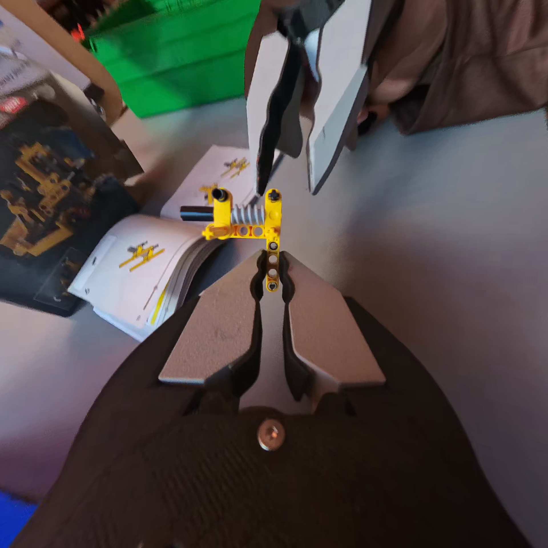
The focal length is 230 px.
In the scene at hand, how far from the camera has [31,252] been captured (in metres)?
0.188

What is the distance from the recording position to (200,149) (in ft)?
1.012

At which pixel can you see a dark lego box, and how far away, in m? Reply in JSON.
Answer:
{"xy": [44, 183], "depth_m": 0.188}

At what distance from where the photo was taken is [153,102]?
1.195ft

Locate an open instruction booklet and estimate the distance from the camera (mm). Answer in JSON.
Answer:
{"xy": [139, 267], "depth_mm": 181}

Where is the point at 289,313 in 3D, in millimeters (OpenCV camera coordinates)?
(6, 15, 87)

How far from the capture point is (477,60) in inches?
7.44

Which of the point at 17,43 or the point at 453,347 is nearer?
the point at 453,347

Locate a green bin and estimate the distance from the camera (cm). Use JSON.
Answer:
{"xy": [177, 65], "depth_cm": 31.3}

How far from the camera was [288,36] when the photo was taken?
0.155 m

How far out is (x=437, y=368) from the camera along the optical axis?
136mm

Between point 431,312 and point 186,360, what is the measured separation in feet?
0.502

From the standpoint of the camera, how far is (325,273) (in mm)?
183

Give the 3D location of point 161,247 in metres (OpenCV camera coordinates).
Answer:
(-0.090, -0.022, 0.184)

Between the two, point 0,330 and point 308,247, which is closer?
point 308,247

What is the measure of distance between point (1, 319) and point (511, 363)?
44.6 cm

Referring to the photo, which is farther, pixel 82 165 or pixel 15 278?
pixel 82 165

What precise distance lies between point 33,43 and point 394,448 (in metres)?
0.445

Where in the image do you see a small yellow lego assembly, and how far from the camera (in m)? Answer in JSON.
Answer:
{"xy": [249, 219], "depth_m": 0.108}

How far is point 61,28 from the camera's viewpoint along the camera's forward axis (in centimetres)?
26.6

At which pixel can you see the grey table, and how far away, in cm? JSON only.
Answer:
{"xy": [429, 237], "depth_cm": 17.4}

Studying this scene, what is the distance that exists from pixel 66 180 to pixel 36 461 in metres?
0.223
